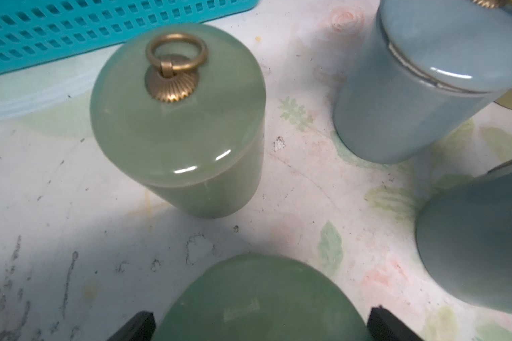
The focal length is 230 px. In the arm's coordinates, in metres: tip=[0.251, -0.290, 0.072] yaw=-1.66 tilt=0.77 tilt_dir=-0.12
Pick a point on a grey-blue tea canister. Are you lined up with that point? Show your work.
Grey-blue tea canister: at (455, 43)
Going straight down, the gripper lands at: (259, 293)
Error right in the image ≈ 0.083 m
Error up in the image ≈ 0.102 m
Image right, in the arm's axes = (cos(yaw), sin(yaw)) = (cos(-1.66), sin(-1.66)) = (-0.089, -0.996)
Image up, in the arm's axes = (-sin(yaw), cos(yaw)) = (0.996, -0.089)
Move = error right × image right + error up × image up = 0.083 × (-0.089, -0.996) + 0.102 × (0.996, -0.089) = (0.094, -0.092) m
Target = tip + move = (0.251, -0.290) + (0.094, -0.092) = (0.345, -0.382) m
Length of the move = √(0.094² + (-0.092)²) = 0.132 m
Lined up (within 0.02 m)? 0.132 ≥ 0.02, so no
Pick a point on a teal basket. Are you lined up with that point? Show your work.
Teal basket: at (24, 18)
Going straight down, the gripper lands at: (259, 293)
Error right in the image ≈ -0.173 m
Error up in the image ≈ 0.182 m
Image right, in the arm's axes = (cos(yaw), sin(yaw)) = (cos(-1.66), sin(-1.66)) = (-0.089, -0.996)
Image up, in the arm's axes = (-sin(yaw), cos(yaw)) = (0.996, -0.089)
Move = error right × image right + error up × image up = -0.173 × (-0.089, -0.996) + 0.182 × (0.996, -0.089) = (0.197, 0.156) m
Target = tip + move = (0.251, -0.290) + (0.197, 0.156) = (0.448, -0.134) m
Length of the move = √(0.197² + 0.156²) = 0.251 m
Lined up (within 0.02 m)? 0.251 ≥ 0.02, so no
